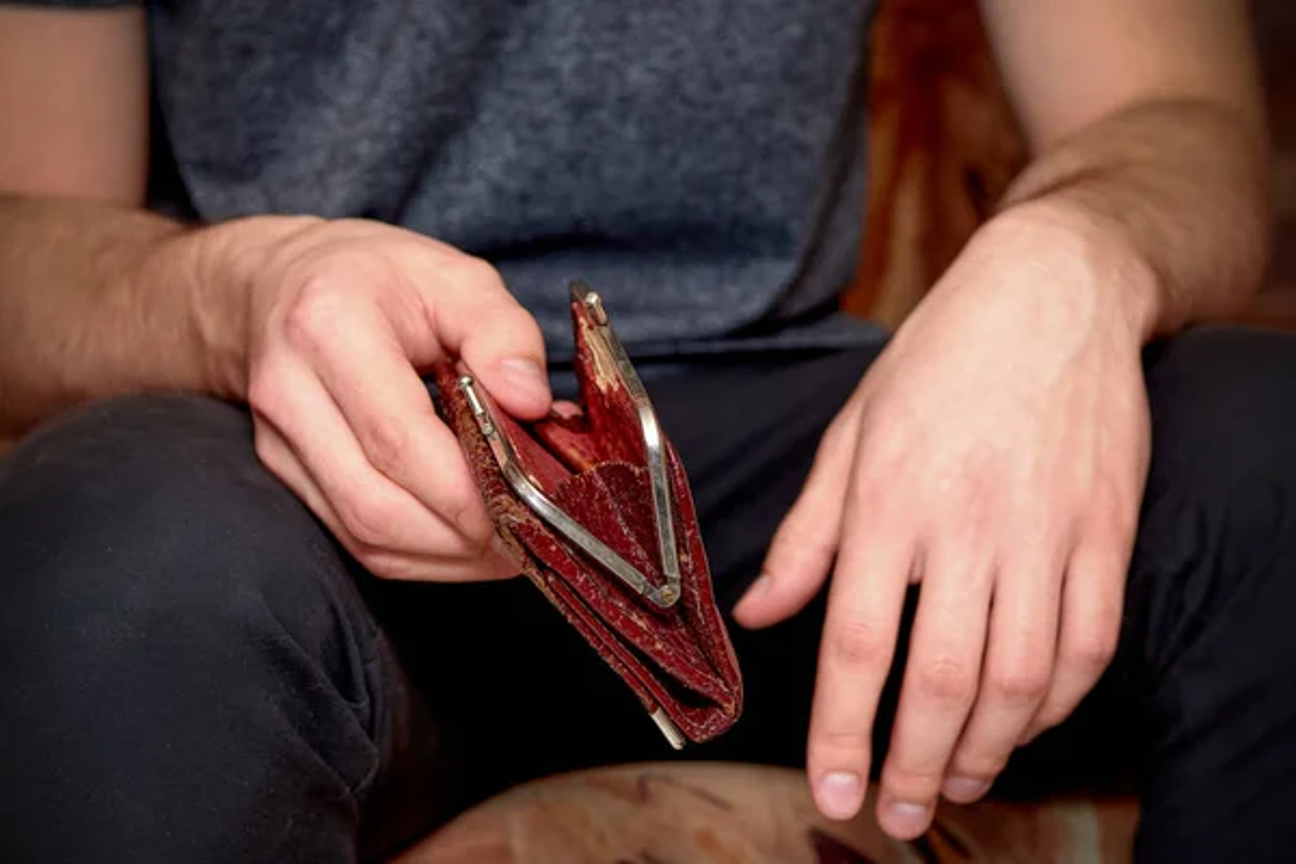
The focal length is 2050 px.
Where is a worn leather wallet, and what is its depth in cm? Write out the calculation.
Location: (605, 530)
Endpoints: (463, 366), (713, 733)
Size in the image = sqrt((713 - 463)^2 + (733 - 366)^2) = 444 px
Actual size ≈ 10.0 cm
Depth = focal length * actual size / size in the image = 2050 * 10.0 / 444 = 46.2 cm
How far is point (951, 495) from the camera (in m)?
0.505
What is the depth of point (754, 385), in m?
0.642
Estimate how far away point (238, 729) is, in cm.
46.7
